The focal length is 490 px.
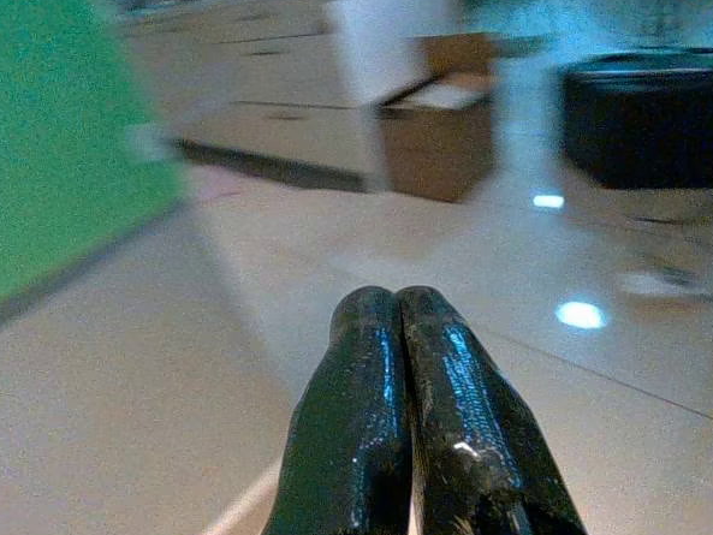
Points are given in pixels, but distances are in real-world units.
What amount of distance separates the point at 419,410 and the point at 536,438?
0.050 ft

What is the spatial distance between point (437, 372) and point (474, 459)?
1.3cm

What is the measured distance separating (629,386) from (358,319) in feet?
3.247

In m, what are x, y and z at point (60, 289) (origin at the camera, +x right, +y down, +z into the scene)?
(-0.327, 0.024, 0.537)

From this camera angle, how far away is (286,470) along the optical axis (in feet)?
0.192

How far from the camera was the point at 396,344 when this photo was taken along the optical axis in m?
0.074

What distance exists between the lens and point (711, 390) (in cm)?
85.8

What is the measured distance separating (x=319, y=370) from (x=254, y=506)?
911mm

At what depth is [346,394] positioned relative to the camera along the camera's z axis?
0.063 metres

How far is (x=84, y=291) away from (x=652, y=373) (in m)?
0.949

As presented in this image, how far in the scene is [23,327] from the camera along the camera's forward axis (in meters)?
0.521

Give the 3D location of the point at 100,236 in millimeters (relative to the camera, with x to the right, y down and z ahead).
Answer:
(-289, -35, 550)

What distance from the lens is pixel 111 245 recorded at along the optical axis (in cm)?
56.3

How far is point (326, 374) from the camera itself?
0.068m

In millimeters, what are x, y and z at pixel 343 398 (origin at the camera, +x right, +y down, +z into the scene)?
(-2, 17, 63)

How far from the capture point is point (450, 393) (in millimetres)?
64

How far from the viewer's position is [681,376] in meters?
0.889
